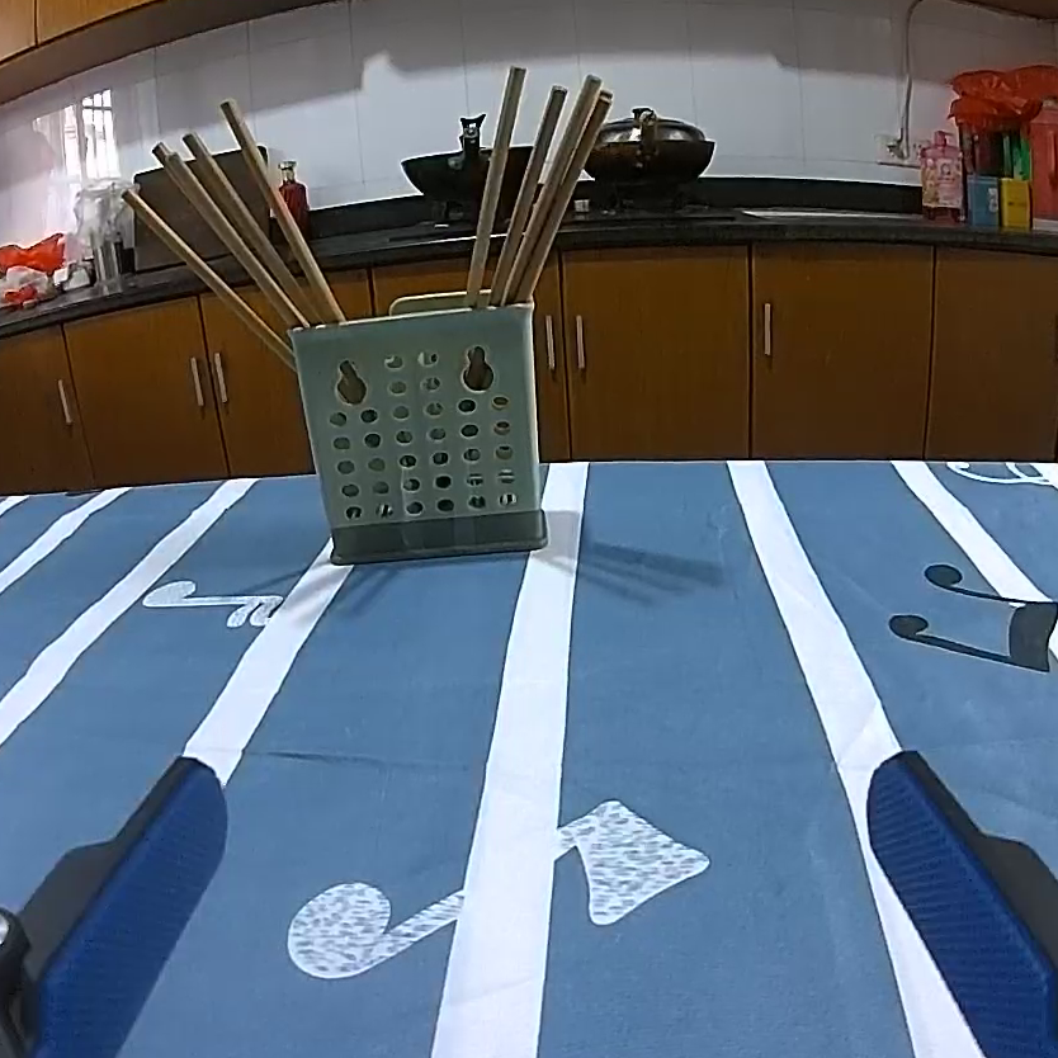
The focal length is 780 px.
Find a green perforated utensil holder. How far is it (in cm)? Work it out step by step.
Position in the image: (421, 400)
Edge pixels: (308, 435), (536, 418)
Span in pixels = √((536 − 308)² + (435 − 418)²) = 229 px
Real span ≈ 12.7 cm
Depth = focal length × real span ÷ span in pixels = 780 × 12.7 ÷ 229 = 43.3 cm
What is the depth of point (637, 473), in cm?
55.3
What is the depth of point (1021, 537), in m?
0.433
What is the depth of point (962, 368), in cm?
150.8
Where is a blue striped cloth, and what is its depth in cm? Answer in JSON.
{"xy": [548, 967], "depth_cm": 20.1}
